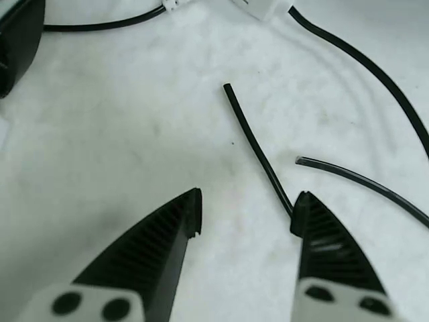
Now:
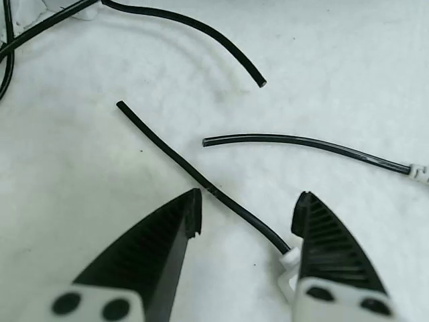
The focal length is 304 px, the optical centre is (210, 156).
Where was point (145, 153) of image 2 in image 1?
[236, 146]
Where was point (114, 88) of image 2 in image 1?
[225, 68]
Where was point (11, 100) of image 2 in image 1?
[118, 36]
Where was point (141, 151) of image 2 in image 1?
[232, 143]
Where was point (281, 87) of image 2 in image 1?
[386, 132]
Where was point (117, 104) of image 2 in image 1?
[224, 85]
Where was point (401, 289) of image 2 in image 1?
out of view
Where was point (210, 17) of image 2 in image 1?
[339, 31]
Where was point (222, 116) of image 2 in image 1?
[320, 138]
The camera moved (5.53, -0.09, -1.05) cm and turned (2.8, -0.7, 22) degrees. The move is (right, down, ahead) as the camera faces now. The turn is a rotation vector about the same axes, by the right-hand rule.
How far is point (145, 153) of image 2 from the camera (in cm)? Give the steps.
Match in image 1: (236, 146)
Lens distortion: small
With the camera's turn undone = (236, 146) rotated by (-2.8, 0.7, -22) degrees = (237, 151)
Parallax in x = 237 - 145 = 92 px
Pixels from centre = 237 - 210 = 27 px
Depth = (focal length * move right - pixels from centre * move ahead) / parallax = (304 * 5.53 - 27 * (-1.05)) / 92 = (1681.12 - (-28.35)) / 92 = 1709.47 / 92 = 18.6 cm
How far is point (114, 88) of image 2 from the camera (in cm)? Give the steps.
Match in image 1: (225, 68)
Lens distortion: small
With the camera's turn undone = (225, 68) rotated by (-2.8, 0.7, -22) degrees = (198, 84)
Parallax in x = 198 - 114 = 84 px
Pixels from centre = 198 - 210 = -12 px
Depth = (focal length * move right - pixels from centre * move ahead) / parallax = (304 * 5.53 - (-12) * (-1.05)) / 84 = (1681.12 - 12.6) / 84 = 1668.52 / 84 = 19.9 cm
